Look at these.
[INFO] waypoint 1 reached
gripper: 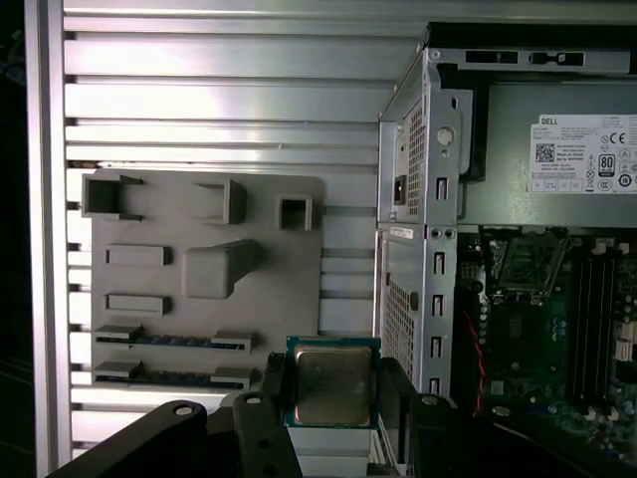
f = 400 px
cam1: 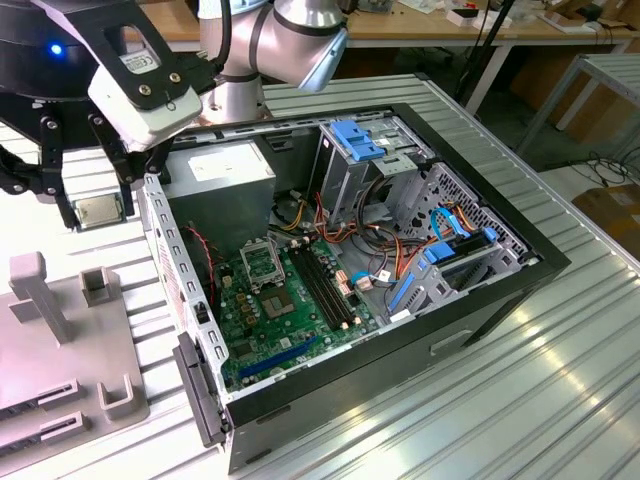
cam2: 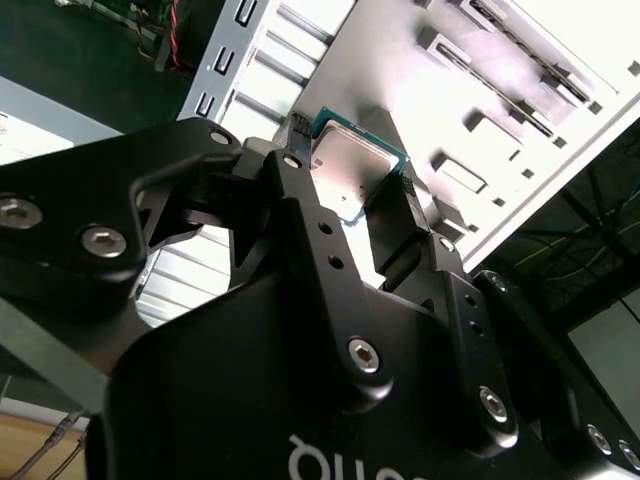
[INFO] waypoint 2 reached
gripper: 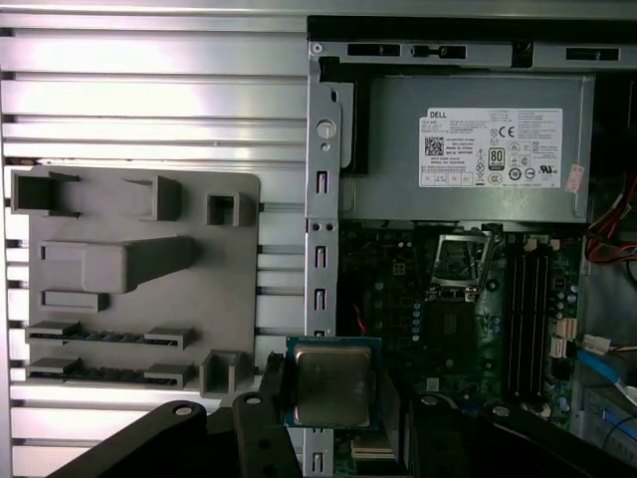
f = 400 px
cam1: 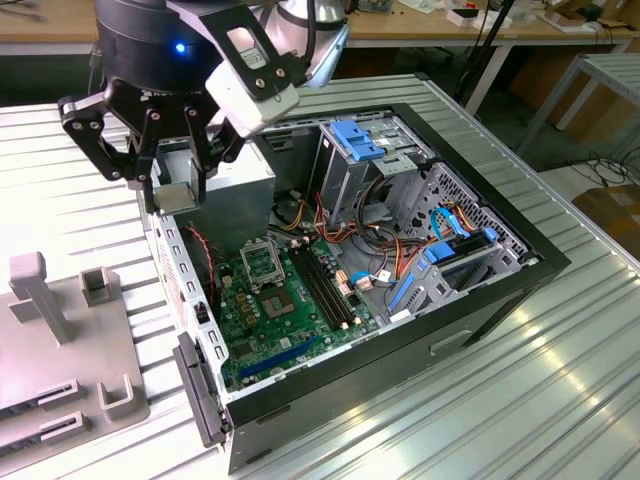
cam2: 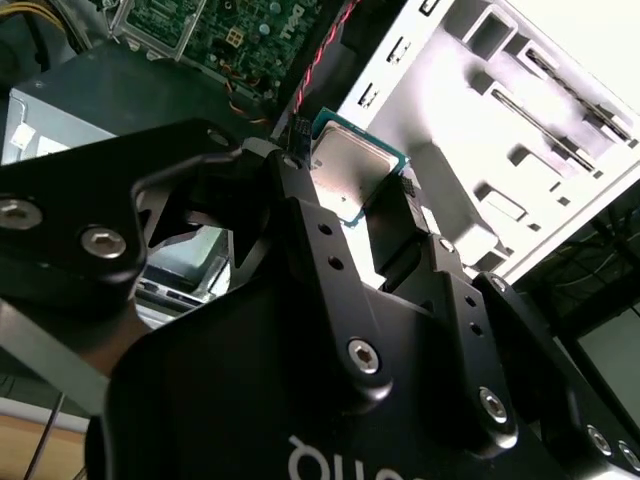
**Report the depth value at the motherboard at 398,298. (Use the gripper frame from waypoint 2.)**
Looks like 36.0 centimeters.

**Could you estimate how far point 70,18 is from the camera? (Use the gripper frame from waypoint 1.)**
Somewhere near 36.6 centimeters.

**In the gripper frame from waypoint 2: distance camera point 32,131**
About 37.3 centimeters.

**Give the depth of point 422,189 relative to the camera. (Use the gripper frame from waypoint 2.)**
About 21.5 centimeters from the camera.

